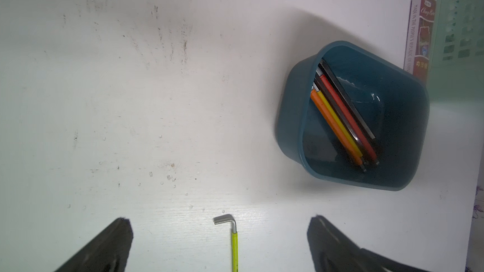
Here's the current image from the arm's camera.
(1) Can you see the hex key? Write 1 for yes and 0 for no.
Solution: 1
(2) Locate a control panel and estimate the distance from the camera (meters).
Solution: Not in frame.
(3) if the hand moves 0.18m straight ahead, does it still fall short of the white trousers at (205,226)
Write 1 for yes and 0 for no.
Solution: Not found.
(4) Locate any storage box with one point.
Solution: (293,116)
